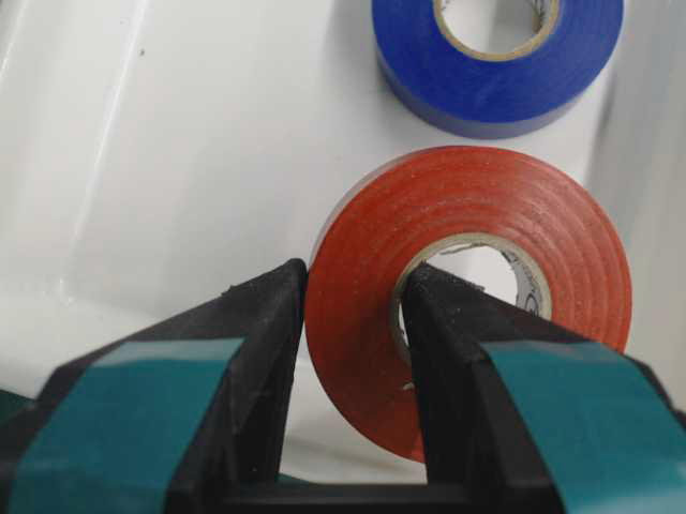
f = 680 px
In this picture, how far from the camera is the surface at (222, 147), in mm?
229 mm

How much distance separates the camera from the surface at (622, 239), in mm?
211 mm

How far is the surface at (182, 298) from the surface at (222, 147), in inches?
2.1 in

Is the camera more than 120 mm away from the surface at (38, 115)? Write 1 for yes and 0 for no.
1

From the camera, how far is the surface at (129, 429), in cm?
7.0 cm

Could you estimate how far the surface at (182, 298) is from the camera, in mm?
225 mm

